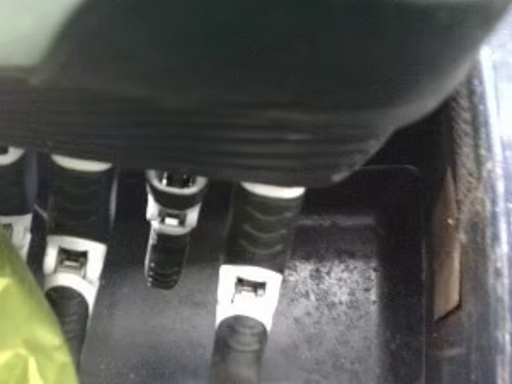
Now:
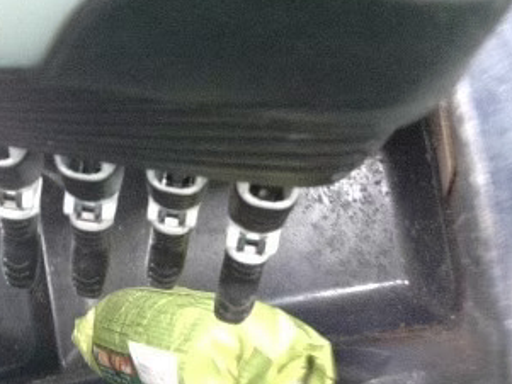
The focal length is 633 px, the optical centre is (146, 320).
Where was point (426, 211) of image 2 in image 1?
[409, 328]
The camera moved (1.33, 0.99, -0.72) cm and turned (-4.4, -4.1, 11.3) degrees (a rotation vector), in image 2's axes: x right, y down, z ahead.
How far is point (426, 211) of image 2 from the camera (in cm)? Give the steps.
Same point in image 1: (409, 328)
Lens distortion: too large to triangulate
Depth ≈ 39.5 cm
